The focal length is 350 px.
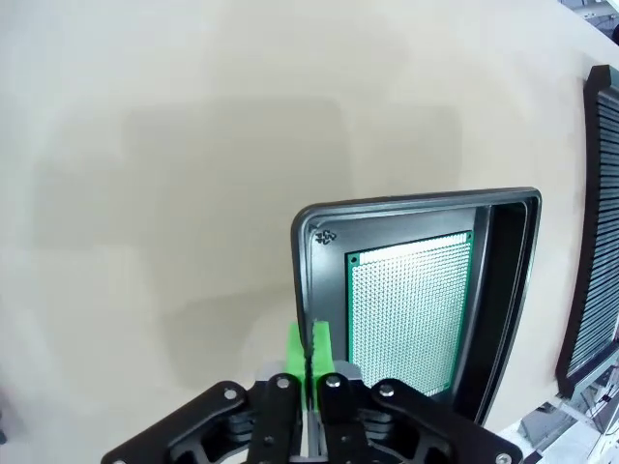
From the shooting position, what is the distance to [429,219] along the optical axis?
0.526 ft

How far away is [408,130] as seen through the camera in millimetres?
252

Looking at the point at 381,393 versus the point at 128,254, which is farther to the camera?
the point at 128,254

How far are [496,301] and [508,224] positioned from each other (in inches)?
1.74

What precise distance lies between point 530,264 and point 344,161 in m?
0.14

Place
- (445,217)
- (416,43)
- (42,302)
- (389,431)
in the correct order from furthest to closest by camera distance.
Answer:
(416,43)
(42,302)
(445,217)
(389,431)

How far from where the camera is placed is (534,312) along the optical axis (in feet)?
1.17

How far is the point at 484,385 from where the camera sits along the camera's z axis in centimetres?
18.7

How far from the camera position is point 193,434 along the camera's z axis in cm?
8.2

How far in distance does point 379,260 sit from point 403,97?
152mm

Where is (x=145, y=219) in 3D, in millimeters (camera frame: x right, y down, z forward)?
(-105, -11, 206)

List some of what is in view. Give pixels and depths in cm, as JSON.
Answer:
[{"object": "BCB", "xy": [411, 309], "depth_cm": 17.2}]

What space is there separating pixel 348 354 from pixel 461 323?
7.2 centimetres

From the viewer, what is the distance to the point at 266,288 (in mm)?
242

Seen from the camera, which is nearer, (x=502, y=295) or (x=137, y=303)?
(x=502, y=295)

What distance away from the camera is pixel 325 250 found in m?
0.15

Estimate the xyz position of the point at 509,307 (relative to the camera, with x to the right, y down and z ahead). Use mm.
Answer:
(110, 39, 168)

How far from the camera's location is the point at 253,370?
252 mm
